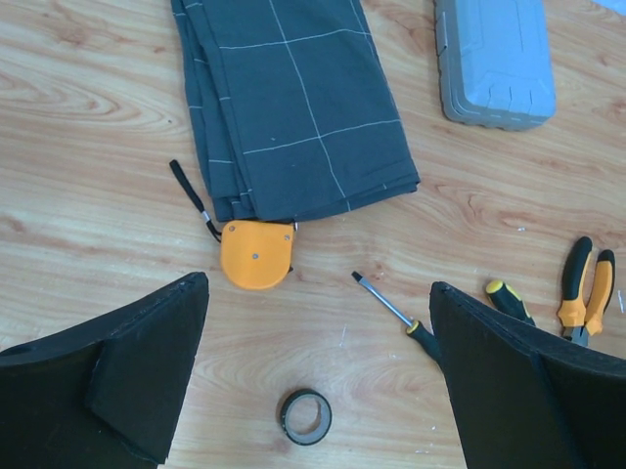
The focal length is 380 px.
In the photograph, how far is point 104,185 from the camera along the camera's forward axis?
12.23 inches

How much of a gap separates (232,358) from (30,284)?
0.532 feet

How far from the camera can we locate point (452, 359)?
0.394 ft

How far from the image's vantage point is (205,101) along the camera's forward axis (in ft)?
1.08

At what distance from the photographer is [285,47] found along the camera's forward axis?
0.35 meters

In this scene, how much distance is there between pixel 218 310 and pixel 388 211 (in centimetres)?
18.6

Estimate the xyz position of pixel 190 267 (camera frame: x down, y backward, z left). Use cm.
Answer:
(2.4, -31.9, 10.8)

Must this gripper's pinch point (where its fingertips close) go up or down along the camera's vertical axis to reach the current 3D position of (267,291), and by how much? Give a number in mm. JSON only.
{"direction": "down", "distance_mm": 28}

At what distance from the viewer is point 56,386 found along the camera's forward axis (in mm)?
65

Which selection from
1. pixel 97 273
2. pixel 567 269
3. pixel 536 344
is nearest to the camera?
pixel 536 344

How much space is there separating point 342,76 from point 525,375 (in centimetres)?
34.2

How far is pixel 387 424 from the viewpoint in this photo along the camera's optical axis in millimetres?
341

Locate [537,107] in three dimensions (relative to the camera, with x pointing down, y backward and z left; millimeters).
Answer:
(-136, -394, -228)

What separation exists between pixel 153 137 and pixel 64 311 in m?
0.16

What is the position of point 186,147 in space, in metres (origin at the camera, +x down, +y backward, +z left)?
(-0.080, -0.335, 0.117)

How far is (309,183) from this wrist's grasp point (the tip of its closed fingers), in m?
0.20

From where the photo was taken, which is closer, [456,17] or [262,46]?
[262,46]

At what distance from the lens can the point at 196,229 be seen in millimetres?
325

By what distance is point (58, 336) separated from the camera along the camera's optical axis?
0.08m

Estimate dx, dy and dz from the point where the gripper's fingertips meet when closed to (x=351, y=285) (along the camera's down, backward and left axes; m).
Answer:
(0.026, -0.205, -0.031)

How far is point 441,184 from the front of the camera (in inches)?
15.80

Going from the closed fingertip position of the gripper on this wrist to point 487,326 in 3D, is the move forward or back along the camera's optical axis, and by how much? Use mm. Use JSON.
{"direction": "back", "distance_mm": 54}

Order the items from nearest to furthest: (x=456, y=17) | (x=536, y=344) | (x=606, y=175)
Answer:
(x=536, y=344)
(x=456, y=17)
(x=606, y=175)

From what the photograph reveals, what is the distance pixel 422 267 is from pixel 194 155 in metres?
0.24

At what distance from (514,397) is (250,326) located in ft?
0.87

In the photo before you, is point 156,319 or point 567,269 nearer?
point 156,319

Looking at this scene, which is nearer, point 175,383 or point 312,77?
point 175,383
